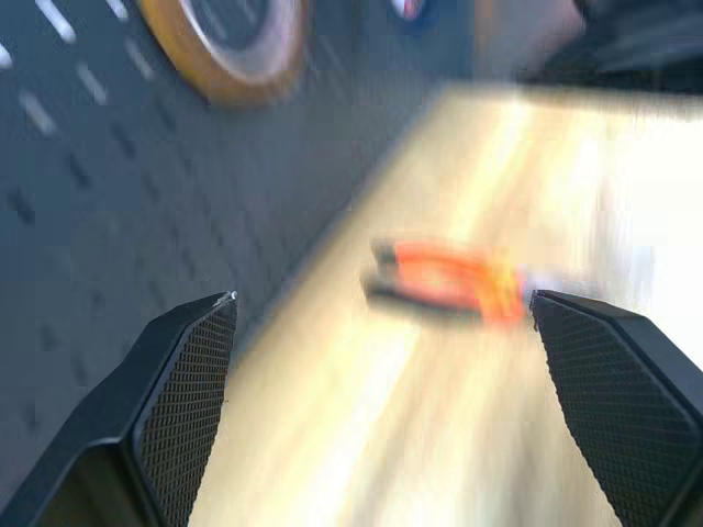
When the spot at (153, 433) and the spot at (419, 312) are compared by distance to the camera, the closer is the spot at (153, 433).
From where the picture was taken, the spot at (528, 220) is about 31.9 centimeters away.
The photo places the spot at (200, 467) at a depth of 7.6 centimeters.
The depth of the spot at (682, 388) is 6.1 centimeters.
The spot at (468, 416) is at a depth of 22.5 centimeters.
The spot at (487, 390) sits 23.3 centimeters from the camera.
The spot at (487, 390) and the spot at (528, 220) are 14.5 centimeters apart.
